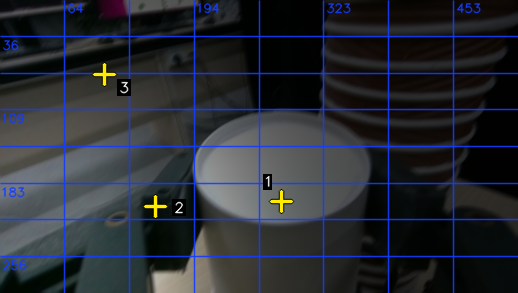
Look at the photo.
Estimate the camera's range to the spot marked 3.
124.3 centimetres
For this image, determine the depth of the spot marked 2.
6.9 centimetres
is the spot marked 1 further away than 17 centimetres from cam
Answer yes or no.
no
